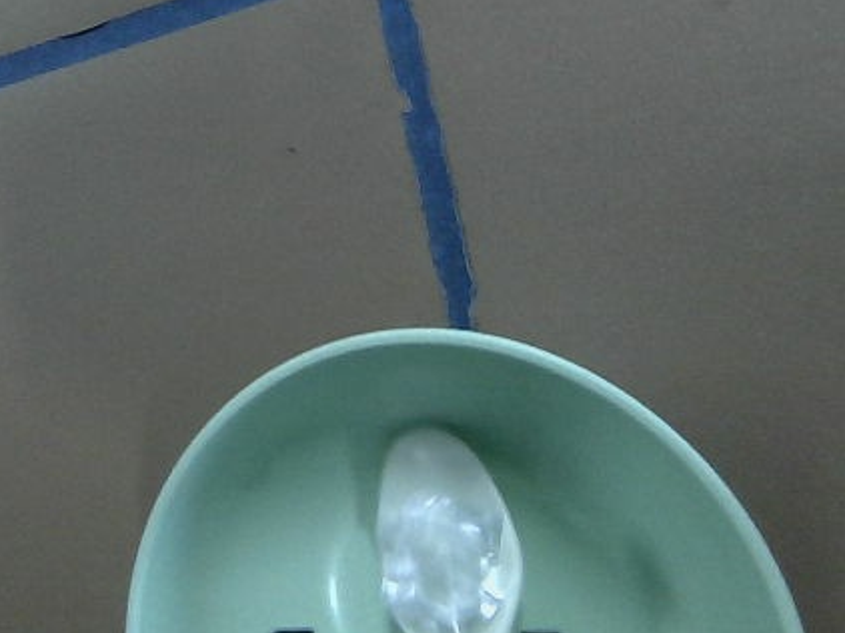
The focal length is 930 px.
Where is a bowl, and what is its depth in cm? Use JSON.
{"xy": [651, 569], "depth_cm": 20.3}
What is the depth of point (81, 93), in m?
0.285
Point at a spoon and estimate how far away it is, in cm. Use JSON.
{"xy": [443, 529], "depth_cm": 22.2}
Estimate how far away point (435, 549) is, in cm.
22.2
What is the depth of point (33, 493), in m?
0.279
